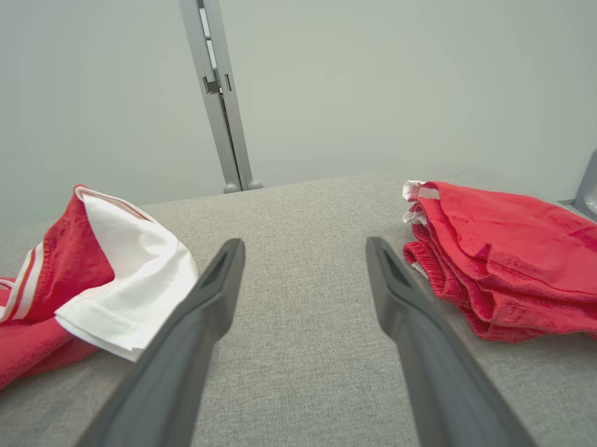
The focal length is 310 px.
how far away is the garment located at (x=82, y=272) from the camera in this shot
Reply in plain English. Close to 234 mm.
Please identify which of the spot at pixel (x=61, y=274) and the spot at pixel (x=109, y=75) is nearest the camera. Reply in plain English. The spot at pixel (x=61, y=274), I think.
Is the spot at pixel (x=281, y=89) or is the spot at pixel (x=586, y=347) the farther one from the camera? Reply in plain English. The spot at pixel (x=281, y=89) is the more distant one.
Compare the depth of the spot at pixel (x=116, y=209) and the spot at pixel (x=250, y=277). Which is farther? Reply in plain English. The spot at pixel (x=250, y=277) is more distant.
